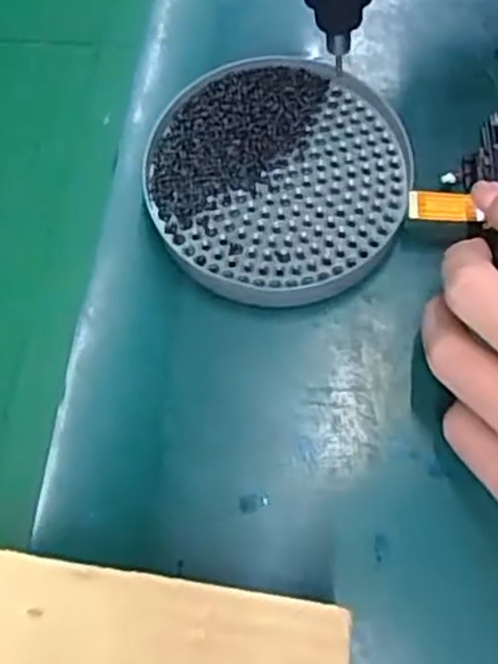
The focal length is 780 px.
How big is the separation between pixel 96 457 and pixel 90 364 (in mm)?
37

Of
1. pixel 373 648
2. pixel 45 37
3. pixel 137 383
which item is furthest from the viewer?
pixel 45 37

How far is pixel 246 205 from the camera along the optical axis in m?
0.334

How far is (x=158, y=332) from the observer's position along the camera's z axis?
33.0 centimetres

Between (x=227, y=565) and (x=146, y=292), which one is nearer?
(x=227, y=565)

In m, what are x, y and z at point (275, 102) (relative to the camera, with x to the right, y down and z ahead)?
(0.012, -0.104, 0.343)

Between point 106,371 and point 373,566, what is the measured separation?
0.124m

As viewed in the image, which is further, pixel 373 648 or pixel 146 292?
pixel 146 292

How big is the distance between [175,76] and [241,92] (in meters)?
0.040

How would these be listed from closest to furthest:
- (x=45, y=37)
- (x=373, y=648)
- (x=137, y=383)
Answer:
(x=373, y=648) → (x=137, y=383) → (x=45, y=37)

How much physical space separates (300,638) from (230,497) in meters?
0.071

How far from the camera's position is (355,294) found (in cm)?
33.1

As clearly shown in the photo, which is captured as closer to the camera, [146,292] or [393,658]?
[393,658]

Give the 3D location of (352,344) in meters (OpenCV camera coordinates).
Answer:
(0.042, 0.004, 0.324)

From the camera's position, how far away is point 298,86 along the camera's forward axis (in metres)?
0.346

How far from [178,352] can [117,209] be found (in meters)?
0.075

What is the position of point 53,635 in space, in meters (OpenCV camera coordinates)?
(-0.057, 0.086, 0.254)

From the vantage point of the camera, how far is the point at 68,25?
15.54 inches

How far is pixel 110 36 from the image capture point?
1.270 ft

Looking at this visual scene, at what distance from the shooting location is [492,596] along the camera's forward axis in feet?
0.969

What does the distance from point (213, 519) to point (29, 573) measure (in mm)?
70

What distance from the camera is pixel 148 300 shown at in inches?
13.19

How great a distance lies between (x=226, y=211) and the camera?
33.3 cm
